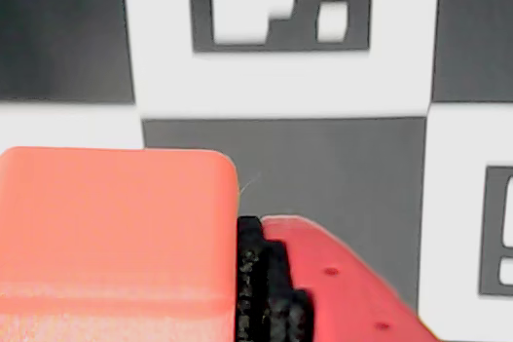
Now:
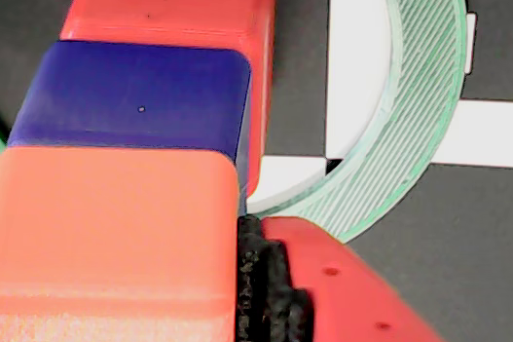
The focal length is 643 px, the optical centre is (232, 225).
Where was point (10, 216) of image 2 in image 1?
moved
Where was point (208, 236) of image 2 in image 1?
moved
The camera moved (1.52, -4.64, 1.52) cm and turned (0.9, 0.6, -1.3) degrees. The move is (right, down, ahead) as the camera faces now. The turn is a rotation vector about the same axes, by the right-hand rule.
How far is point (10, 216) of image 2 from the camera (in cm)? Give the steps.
Match in image 1: it moved, so can't triangulate
Depth ≈ 10.5 cm
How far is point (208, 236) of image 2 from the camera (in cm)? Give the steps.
Match in image 1: it moved, so can't triangulate
Depth ≈ 10.6 cm
